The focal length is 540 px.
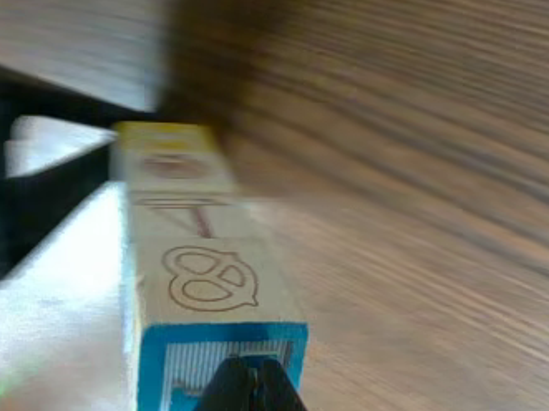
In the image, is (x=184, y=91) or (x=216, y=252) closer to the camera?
(x=216, y=252)

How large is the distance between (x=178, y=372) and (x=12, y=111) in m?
0.087

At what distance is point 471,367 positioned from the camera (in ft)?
0.571

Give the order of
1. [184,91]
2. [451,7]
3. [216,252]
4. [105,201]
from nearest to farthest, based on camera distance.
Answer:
1. [216,252]
2. [451,7]
3. [184,91]
4. [105,201]

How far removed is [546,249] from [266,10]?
4.34 inches

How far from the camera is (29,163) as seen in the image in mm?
257

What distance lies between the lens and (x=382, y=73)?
0.161 metres

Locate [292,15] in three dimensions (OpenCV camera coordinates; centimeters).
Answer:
(0.6, -6.0, 16.9)

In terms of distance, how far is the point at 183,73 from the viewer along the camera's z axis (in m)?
0.196

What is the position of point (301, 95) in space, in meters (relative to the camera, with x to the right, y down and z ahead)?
(0.008, -0.036, 0.176)

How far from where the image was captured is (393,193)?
0.558 feet

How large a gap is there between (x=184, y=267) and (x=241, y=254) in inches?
0.56

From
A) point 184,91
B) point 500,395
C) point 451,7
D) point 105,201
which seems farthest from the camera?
point 105,201

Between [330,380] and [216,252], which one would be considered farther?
[330,380]

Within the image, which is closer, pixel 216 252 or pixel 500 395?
pixel 216 252

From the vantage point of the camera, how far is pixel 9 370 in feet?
1.072

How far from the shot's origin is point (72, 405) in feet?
0.987

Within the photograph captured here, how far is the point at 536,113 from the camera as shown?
14.4cm

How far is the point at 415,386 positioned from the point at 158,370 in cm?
11.4

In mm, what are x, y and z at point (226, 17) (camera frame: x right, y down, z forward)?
(-17, -64, 181)

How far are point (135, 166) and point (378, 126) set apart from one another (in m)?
0.075

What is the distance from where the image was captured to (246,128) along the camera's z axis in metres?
0.190

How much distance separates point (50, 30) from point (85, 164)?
0.076 metres
